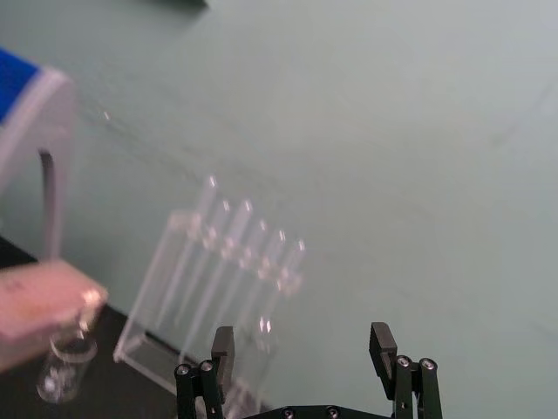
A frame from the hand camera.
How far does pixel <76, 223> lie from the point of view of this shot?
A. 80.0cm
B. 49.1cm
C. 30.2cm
A.
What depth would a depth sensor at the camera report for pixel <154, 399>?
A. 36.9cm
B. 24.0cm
A.
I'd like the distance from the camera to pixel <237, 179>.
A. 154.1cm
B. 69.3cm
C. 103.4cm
B.
